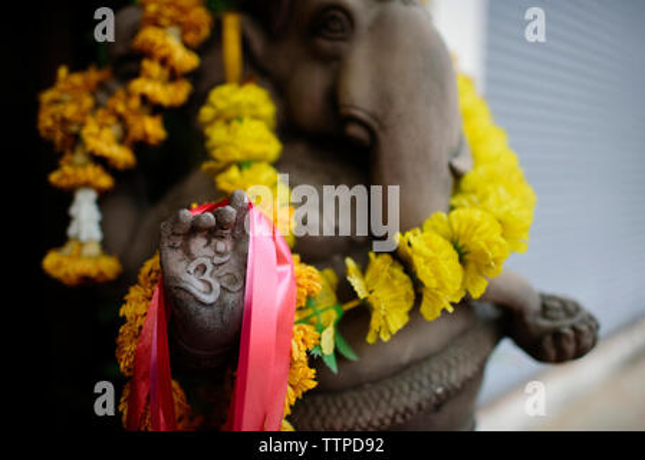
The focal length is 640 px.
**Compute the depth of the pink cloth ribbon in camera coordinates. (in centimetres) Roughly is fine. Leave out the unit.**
48

